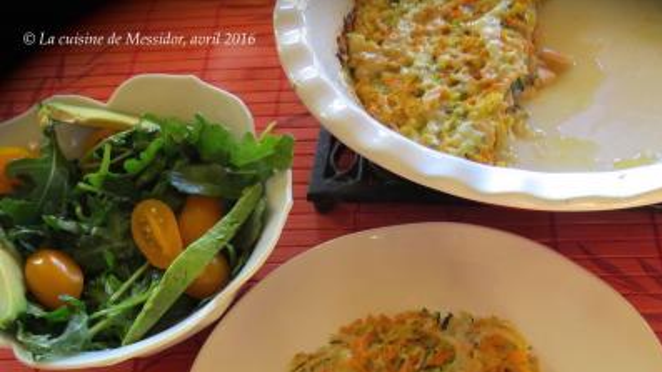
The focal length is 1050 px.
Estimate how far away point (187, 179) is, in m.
0.494
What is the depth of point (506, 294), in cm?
50.0
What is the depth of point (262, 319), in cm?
49.3
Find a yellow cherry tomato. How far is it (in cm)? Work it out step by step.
Position in the image: (155, 232)
Endpoints: (145, 199), (167, 266)
Size in the image = √((167 - 145)² + (266 - 199)²) = 71 px
Physical size ≈ 3.2 cm
Distance = focal length · physical size / size in the image = 1050 · 3.2 / 71 = 47.3 cm
